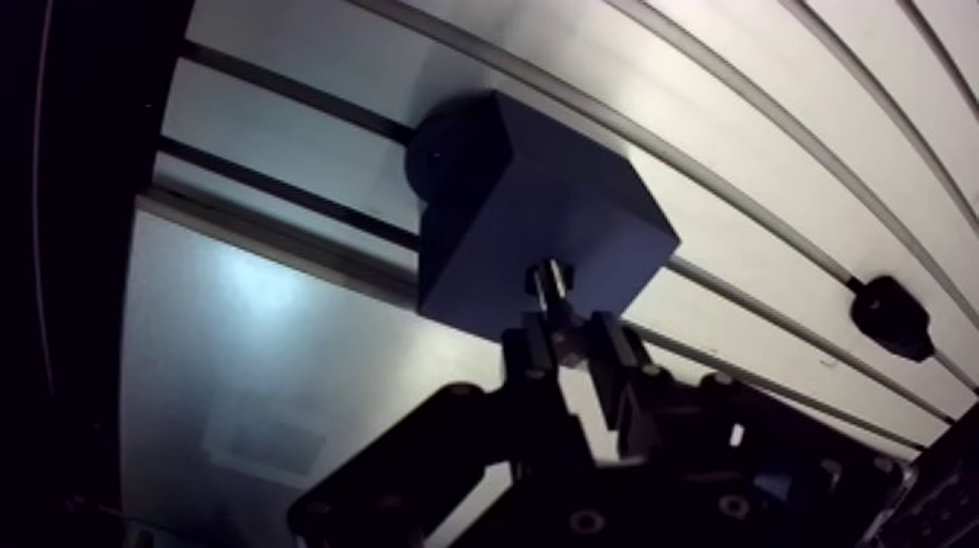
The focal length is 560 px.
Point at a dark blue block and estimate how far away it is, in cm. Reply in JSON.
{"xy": [535, 197], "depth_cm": 18.6}
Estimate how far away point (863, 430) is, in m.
0.43
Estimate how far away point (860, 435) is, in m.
0.43
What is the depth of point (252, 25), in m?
0.20
